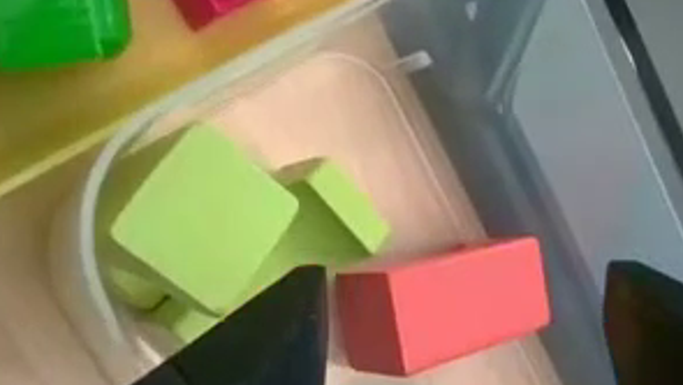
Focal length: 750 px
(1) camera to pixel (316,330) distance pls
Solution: around 0.094 m
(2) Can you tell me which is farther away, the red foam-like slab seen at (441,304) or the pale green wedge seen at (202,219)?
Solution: the red foam-like slab
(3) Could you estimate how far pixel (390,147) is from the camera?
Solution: around 0.252 m
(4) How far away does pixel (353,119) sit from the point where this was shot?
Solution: around 0.245 m
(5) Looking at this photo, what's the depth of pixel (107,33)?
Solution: around 0.182 m
